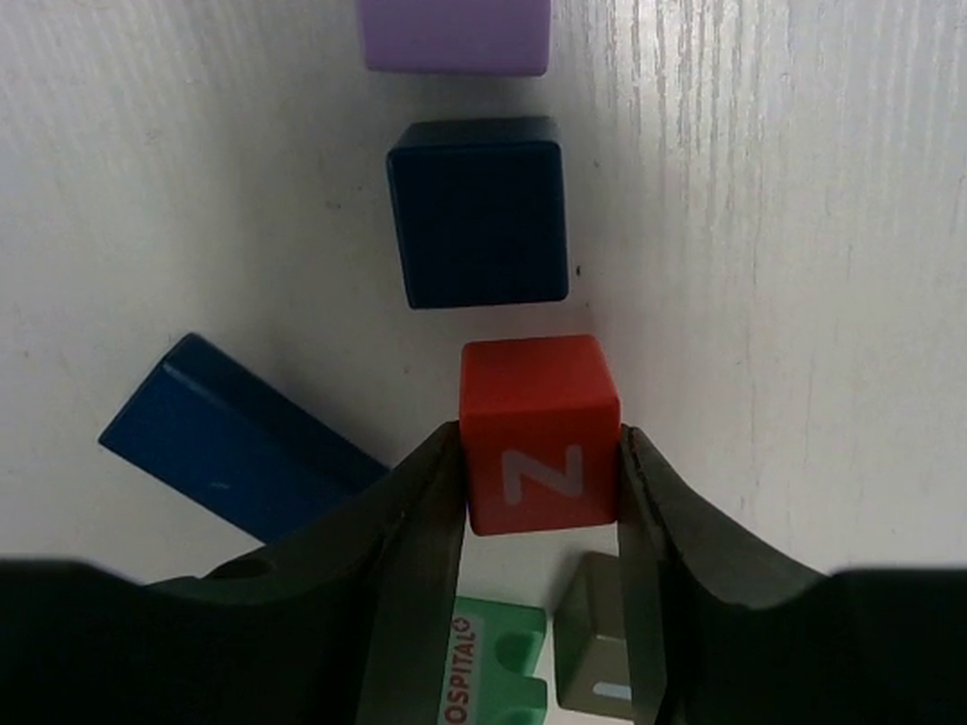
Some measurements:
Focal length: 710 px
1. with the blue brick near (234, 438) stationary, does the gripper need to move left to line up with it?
yes
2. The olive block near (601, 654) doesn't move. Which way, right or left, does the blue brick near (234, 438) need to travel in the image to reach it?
right
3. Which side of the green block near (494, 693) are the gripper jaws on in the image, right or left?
right
